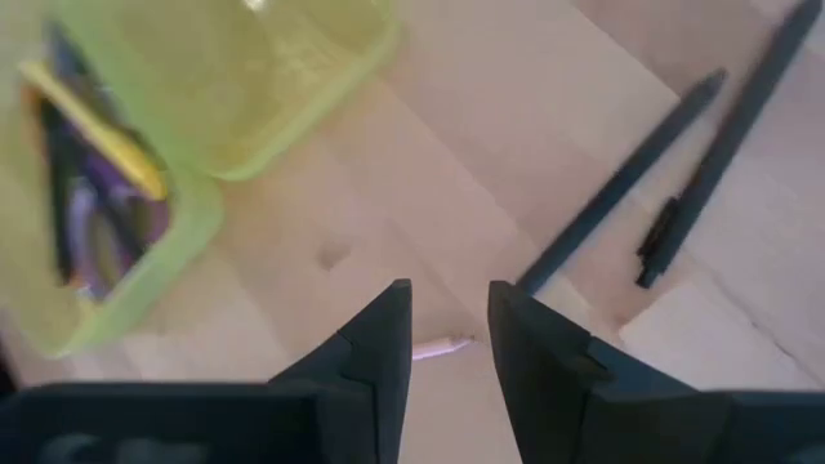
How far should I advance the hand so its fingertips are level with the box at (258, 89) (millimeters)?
172 millimeters
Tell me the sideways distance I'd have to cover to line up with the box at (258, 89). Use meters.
Left 0.104 meters
